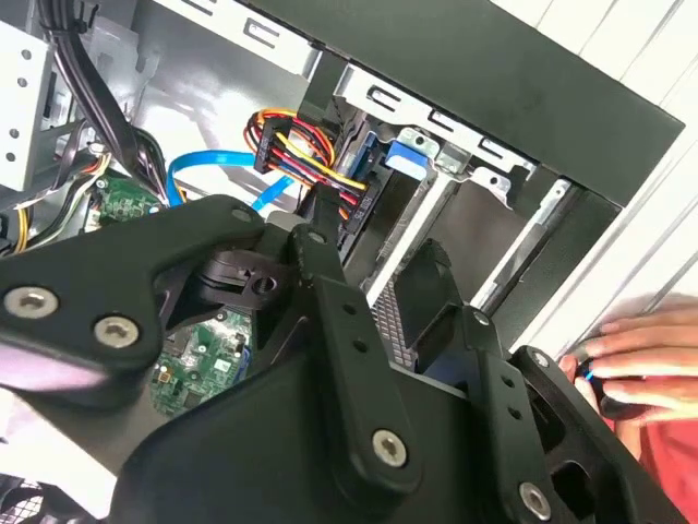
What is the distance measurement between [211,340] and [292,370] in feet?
1.09

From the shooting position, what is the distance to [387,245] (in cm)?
19.7

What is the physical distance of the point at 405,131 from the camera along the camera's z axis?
0.17m

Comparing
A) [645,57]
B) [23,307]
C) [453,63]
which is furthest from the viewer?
[645,57]

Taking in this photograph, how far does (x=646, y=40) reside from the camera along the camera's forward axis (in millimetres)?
304

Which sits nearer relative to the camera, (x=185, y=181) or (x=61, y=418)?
(x=61, y=418)

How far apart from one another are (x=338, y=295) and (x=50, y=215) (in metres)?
0.34

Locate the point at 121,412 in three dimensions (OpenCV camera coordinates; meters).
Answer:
(-0.034, 0.023, 0.065)

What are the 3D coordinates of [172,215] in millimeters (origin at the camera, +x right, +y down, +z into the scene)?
(-38, -10, 94)

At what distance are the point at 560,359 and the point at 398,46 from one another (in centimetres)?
37.8

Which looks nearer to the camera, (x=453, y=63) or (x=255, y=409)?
(x=255, y=409)

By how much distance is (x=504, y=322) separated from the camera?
0.19 meters

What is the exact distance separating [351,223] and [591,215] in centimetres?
9.5

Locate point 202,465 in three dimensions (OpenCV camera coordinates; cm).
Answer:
(-1.9, 2.6, 5.5)

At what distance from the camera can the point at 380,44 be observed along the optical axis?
0.472ft

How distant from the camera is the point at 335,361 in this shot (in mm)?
73

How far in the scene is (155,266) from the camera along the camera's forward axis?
3.06 inches

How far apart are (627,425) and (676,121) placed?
356 millimetres

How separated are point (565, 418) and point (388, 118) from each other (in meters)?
0.11

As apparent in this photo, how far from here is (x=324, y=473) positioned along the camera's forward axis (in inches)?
2.42

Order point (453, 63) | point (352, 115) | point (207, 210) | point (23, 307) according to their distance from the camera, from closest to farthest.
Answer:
point (23, 307), point (207, 210), point (453, 63), point (352, 115)

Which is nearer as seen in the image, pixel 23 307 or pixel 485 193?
pixel 23 307

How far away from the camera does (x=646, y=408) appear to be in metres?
0.38
